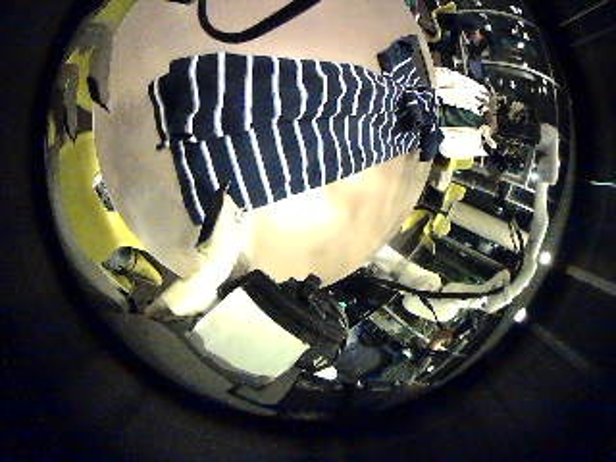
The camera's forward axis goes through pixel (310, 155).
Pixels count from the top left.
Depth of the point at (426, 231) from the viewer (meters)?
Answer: 1.911 m
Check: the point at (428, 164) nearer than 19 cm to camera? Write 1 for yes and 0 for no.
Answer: 0
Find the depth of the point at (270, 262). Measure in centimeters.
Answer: 21.5 cm
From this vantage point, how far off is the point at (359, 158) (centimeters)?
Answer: 24.3 cm
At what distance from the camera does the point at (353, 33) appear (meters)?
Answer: 0.194 m
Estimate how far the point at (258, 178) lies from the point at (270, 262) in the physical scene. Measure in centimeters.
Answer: 16.8 cm
